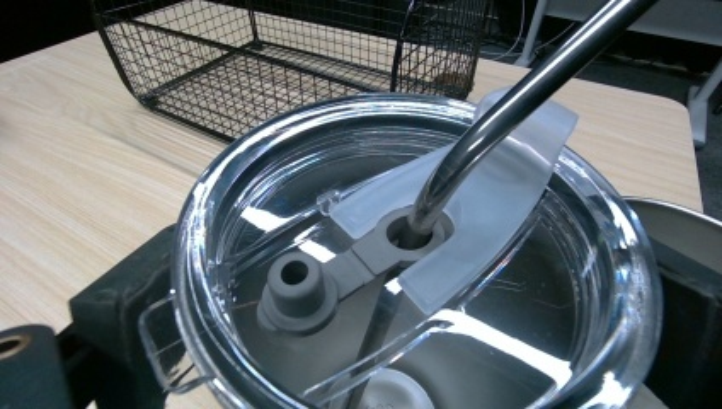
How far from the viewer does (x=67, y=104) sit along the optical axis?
420mm

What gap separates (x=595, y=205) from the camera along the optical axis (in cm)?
7.9

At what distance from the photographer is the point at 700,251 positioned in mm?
160

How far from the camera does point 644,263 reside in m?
0.068

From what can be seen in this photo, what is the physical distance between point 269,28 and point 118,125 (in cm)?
30.1

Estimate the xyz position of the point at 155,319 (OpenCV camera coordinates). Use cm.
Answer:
(-3.5, 1.9, 6.3)

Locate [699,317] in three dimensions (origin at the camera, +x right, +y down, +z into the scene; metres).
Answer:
(0.057, 0.019, 0.062)

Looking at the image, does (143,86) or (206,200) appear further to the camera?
(143,86)

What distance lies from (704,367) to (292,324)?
6.9 cm

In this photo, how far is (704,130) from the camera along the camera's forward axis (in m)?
1.464

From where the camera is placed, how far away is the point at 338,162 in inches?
4.02

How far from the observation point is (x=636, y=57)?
6.185ft

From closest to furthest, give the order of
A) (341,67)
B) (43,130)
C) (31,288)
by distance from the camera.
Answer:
(31,288) → (43,130) → (341,67)

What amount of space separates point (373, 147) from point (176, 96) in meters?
0.399

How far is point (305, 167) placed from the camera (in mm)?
99

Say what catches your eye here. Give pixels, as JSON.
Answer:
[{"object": "metal straw", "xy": [511, 103]}]

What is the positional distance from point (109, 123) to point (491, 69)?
1.500ft

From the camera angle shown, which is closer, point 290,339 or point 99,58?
point 290,339
